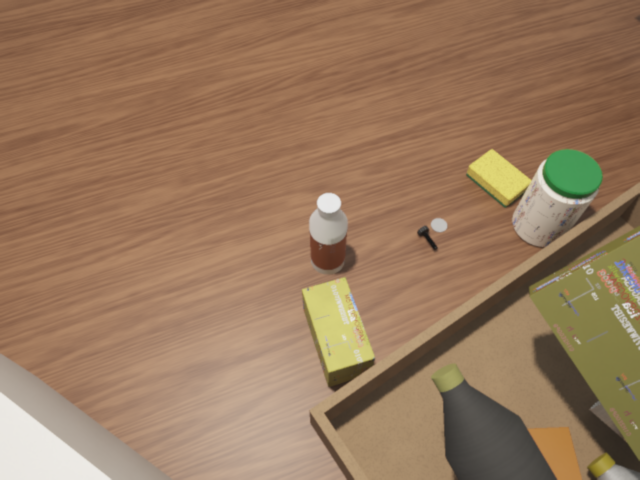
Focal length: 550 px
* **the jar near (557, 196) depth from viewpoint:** 75.1 cm
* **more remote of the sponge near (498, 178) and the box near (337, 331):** the sponge
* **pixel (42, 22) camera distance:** 112.3 cm
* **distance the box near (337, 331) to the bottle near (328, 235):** 12.7 cm
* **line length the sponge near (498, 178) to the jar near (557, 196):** 14.9 cm
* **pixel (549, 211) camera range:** 77.6 cm
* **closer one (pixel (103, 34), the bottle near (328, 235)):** the bottle near (328, 235)
